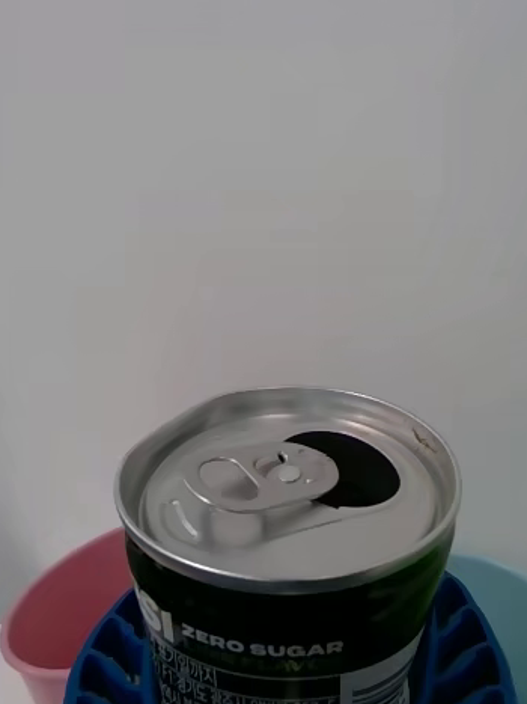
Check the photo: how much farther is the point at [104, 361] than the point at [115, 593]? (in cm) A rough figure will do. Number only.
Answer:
6
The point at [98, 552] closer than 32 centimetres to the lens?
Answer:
No
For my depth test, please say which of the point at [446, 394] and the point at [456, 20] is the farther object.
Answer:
point at [446, 394]
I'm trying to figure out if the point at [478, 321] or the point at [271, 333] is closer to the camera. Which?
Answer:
point at [478, 321]
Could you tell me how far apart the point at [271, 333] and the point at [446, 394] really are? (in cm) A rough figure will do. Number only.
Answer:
11
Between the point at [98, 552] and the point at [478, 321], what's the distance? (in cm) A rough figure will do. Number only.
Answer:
31
